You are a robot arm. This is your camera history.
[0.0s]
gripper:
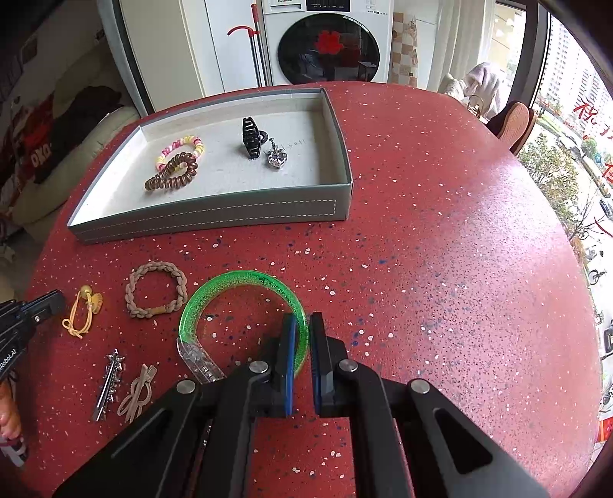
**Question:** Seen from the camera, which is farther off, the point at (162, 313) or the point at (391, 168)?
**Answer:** the point at (391, 168)

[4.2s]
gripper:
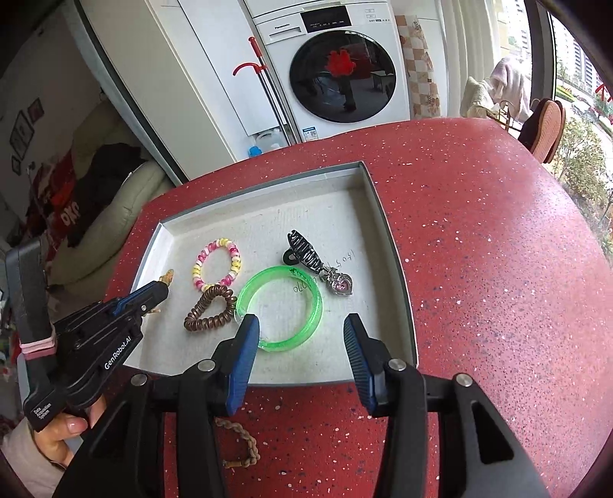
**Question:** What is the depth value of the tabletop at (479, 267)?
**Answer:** 16.4 cm

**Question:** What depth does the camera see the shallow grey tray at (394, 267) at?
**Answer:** 16.7 cm

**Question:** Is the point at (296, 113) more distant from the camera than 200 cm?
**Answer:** no

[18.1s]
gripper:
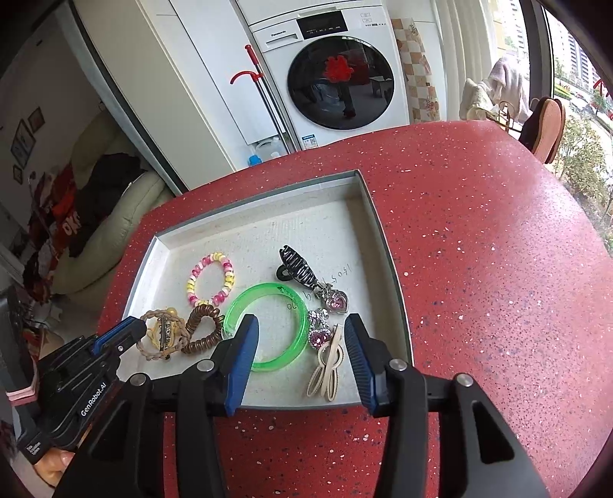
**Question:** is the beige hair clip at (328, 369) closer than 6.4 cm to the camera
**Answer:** no

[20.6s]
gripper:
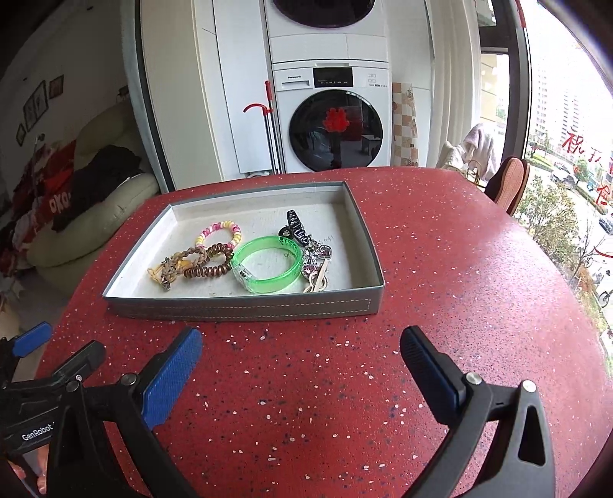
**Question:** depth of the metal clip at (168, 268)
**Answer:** 24.9 cm

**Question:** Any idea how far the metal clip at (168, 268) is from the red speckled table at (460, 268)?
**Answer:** 33.8 cm

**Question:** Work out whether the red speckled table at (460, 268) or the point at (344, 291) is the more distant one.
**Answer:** the red speckled table at (460, 268)

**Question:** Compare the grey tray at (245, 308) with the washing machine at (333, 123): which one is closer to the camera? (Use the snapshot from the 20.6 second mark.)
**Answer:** the grey tray

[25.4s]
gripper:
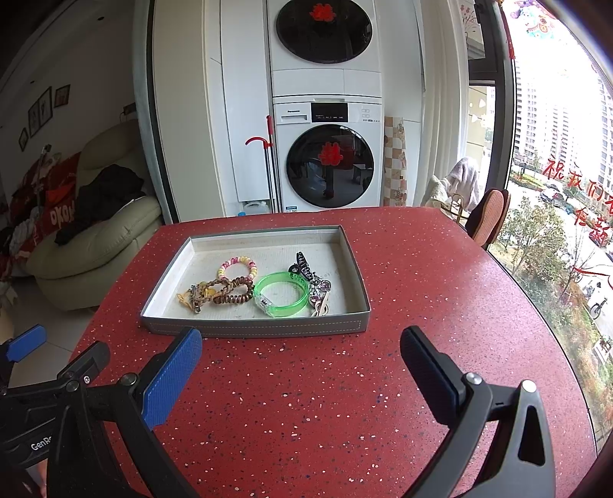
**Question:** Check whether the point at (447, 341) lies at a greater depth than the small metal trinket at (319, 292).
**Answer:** no

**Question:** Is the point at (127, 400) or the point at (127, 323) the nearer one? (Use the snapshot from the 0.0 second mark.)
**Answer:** the point at (127, 400)

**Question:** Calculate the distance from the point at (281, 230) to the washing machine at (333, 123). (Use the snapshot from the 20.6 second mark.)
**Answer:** 104.5 cm

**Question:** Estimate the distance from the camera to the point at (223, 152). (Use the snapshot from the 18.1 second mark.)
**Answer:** 85.2 cm

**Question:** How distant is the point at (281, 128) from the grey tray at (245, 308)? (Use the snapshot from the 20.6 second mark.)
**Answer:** 114.0 cm

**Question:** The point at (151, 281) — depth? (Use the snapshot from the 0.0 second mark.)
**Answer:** 15.9 cm

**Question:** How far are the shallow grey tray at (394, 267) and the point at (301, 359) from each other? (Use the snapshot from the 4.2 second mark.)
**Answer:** 10.0 cm

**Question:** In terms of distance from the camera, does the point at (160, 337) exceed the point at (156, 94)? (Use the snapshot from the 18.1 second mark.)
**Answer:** no

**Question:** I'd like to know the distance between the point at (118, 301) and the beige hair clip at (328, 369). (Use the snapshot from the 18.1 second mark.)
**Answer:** 36.5 cm

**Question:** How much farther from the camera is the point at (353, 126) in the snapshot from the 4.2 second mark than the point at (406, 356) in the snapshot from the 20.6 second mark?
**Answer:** 93.7 cm

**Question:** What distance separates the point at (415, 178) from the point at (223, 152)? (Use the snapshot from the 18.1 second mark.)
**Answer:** 82.9 cm

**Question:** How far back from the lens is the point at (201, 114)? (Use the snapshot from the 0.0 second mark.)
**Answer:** 26.8 cm

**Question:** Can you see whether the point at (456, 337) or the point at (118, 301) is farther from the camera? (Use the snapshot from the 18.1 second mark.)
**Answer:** the point at (118, 301)

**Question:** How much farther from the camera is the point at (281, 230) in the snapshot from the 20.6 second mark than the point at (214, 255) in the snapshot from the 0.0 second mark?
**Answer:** 10.8 cm

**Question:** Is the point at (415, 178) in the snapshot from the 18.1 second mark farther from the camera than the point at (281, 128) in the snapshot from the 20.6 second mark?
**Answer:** no

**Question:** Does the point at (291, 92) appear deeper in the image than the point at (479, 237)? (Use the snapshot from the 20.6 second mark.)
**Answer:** yes

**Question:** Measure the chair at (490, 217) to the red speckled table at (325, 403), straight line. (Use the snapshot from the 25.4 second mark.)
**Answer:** 85.3 cm

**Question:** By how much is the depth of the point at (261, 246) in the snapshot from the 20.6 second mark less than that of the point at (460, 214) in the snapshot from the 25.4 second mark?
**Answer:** 52.6 cm

